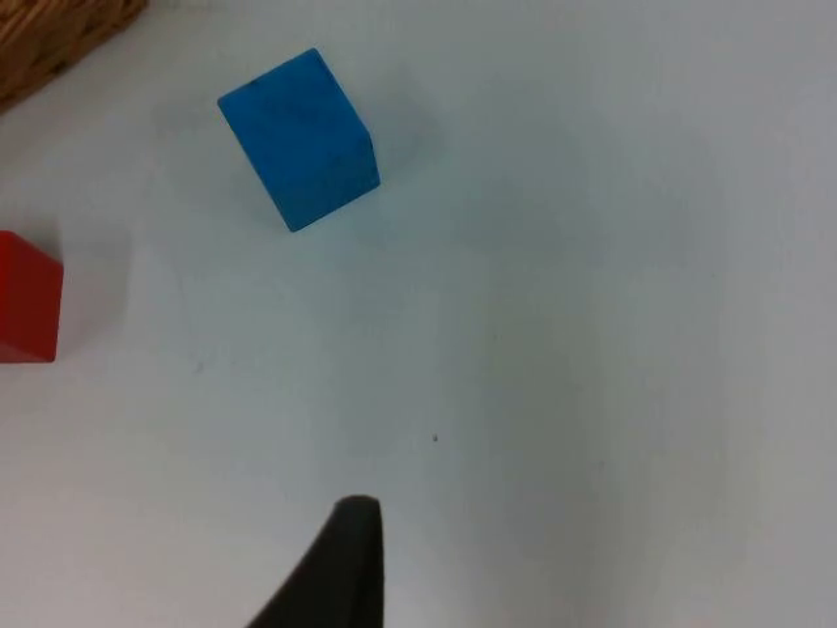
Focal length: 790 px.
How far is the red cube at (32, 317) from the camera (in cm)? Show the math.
Actual size ≈ 5.4 cm
Edges: (32, 241), (32, 363)
Size in pixels = 363 - 241 = 122 px
Depth = focal length · actual size / size in pixels = 790 · 5.4 / 122 = 35.0 cm
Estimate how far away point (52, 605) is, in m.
0.345
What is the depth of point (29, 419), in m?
0.365
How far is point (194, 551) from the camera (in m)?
0.348
